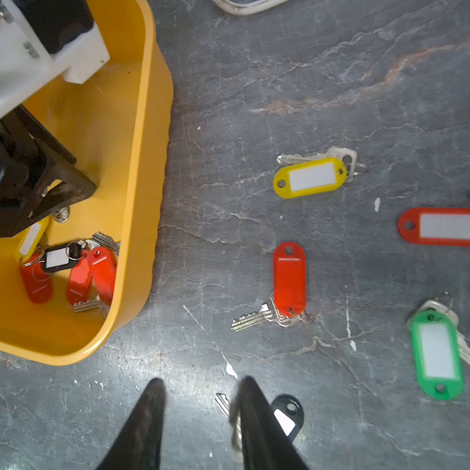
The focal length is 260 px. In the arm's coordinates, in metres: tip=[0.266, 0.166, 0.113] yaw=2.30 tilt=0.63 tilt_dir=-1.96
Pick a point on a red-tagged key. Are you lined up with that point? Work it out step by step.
Red-tagged key: at (289, 257)
Spot straight below the gripper: (247, 321)
Error right in the image ≈ 0.031 m
Error up in the image ≈ 0.045 m
Image right, in the arm's axes = (cos(yaw), sin(yaw)) = (cos(2.30), sin(2.30)) = (-0.666, 0.746)
Image up, in the arm's axes = (-sin(yaw), cos(yaw)) = (-0.746, -0.666)
Move = error right × image right + error up × image up = 0.031 × (-0.666, 0.746) + 0.045 × (-0.746, -0.666) = (-0.054, -0.007) m
Target = tip + move = (0.266, 0.166) + (-0.054, -0.007) = (0.212, 0.159) m
Length of the move = √((-0.054)² + (-0.007)²) = 0.054 m
Lined up (within 0.02 m)? 0.054 ≥ 0.02, so no
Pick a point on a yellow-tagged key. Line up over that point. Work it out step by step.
Yellow-tagged key: at (315, 177)
Spot straight below the gripper: (247, 321)
Error right in the image ≈ 0.050 m
Error up in the image ≈ 0.098 m
Image right, in the arm's axes = (cos(yaw), sin(yaw)) = (cos(2.30), sin(2.30)) = (-0.666, 0.746)
Image up, in the arm's axes = (-sin(yaw), cos(yaw)) = (-0.746, -0.666)
Move = error right × image right + error up × image up = 0.050 × (-0.666, 0.746) + 0.098 × (-0.746, -0.666) = (-0.106, -0.028) m
Target = tip + move = (0.266, 0.166) + (-0.106, -0.028) = (0.160, 0.138) m
Length of the move = √((-0.106)² + (-0.028)²) = 0.110 m
Lined up before moving (within 0.02 m)? 0.110 ≥ 0.02, so no
